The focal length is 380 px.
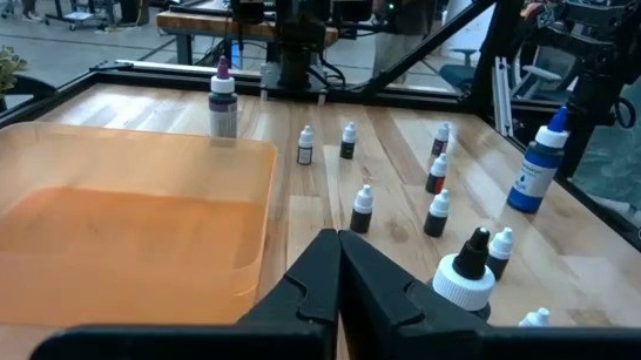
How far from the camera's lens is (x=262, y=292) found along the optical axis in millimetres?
272

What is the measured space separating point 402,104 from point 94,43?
2986 mm

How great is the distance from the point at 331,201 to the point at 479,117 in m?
0.433

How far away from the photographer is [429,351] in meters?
0.050

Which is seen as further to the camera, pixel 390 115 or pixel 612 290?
pixel 390 115

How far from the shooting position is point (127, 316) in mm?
231

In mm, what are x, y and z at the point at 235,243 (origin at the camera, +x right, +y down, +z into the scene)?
(-71, 53, 315)

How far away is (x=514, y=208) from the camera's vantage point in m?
0.415

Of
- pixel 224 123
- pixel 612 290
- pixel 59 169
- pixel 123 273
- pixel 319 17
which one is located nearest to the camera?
pixel 123 273

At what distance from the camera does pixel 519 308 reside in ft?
0.957

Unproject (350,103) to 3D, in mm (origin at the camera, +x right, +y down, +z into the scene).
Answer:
(53, -136, 681)

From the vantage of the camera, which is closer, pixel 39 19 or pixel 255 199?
pixel 255 199

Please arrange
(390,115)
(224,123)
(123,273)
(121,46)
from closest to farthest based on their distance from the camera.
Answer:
(123,273) < (224,123) < (390,115) < (121,46)

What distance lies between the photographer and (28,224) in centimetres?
31.2

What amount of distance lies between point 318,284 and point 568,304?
1.024ft

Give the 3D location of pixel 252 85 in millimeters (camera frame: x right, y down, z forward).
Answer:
(-120, -169, 674)

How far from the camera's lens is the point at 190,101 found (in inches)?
24.27

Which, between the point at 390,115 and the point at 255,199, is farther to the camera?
the point at 390,115

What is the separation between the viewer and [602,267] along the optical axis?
346mm

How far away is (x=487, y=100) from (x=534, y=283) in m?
0.473

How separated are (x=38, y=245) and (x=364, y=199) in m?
0.271

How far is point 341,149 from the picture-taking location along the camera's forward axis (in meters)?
0.484

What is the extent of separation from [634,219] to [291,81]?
0.525 meters
